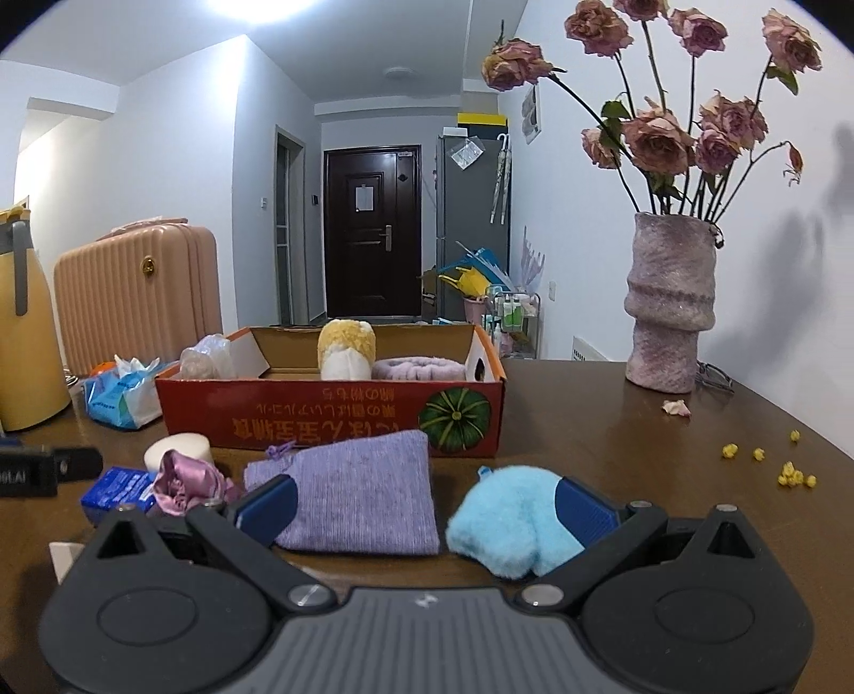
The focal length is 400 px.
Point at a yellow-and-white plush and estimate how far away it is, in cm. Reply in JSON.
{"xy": [345, 343], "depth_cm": 37.4}
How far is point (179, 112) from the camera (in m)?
2.046
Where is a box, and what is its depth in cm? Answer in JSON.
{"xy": [277, 401], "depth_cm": 32.1}
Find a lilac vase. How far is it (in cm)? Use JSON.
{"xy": [671, 278], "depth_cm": 42.3}
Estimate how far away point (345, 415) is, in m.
0.325
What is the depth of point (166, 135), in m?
2.105
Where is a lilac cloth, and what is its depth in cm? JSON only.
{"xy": [366, 499], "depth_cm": 23.9}
